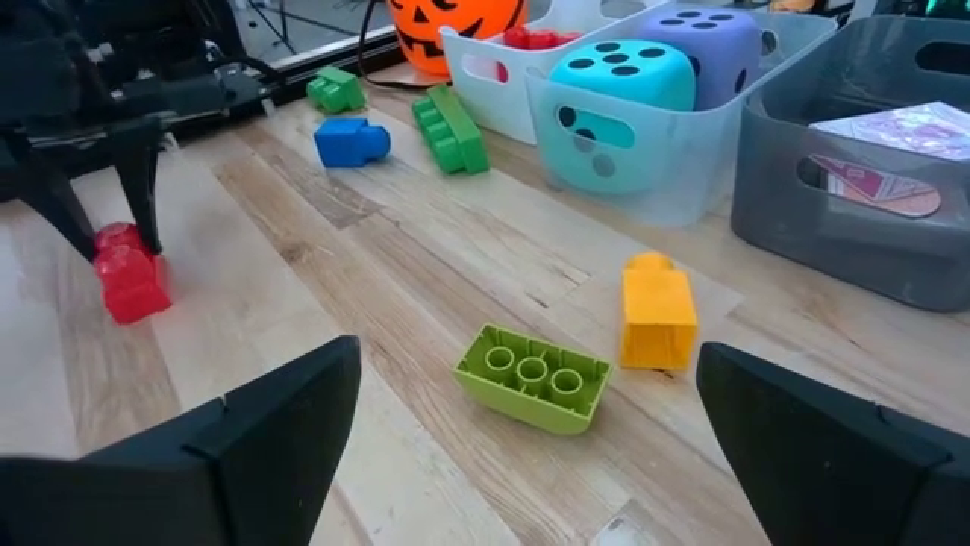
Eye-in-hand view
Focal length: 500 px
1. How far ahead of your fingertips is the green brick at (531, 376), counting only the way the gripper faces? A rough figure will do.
~97 mm
